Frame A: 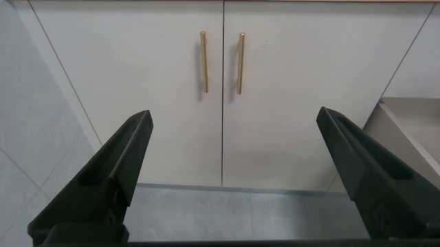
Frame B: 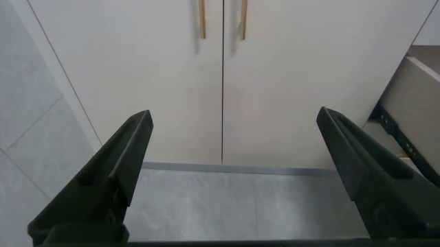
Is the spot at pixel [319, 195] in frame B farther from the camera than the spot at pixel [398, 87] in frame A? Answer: yep
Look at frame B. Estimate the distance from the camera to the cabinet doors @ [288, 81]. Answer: 51.3cm
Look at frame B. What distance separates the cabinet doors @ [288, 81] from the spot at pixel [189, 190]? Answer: 50.3cm
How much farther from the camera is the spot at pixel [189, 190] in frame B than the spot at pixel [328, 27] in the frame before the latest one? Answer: 36.2cm
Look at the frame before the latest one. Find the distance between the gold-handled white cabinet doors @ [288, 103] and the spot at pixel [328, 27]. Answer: 18.7cm
